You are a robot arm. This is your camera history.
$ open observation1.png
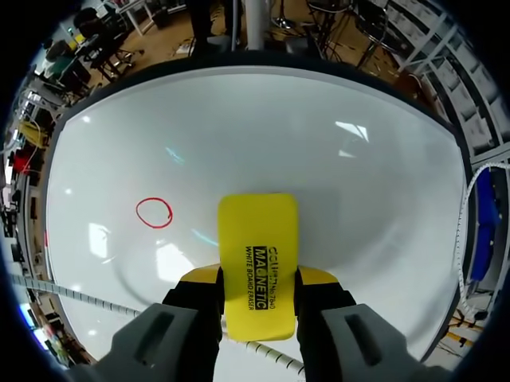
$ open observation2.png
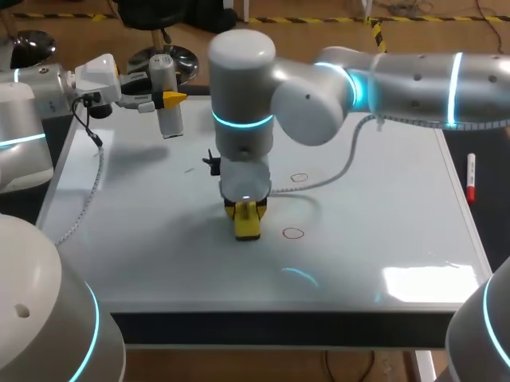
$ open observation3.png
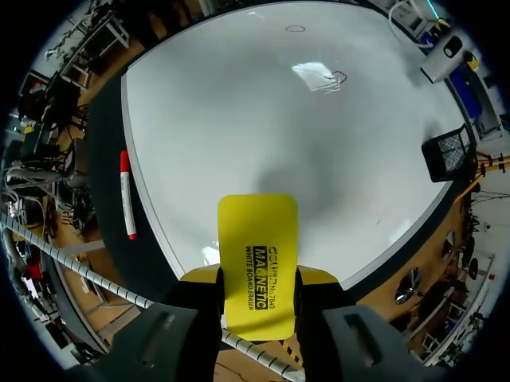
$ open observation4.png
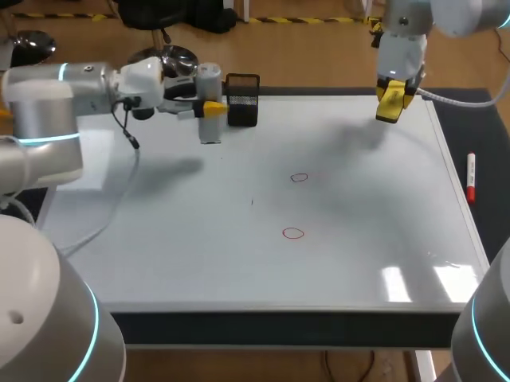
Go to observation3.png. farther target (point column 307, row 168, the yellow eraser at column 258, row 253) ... Point column 307, row 168.
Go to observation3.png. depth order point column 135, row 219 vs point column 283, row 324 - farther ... Point column 135, row 219.
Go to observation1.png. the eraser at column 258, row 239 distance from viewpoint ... 9.2 cm.
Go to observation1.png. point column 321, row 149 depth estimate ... 13.2 cm.
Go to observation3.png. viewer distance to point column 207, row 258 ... 19.5 cm.
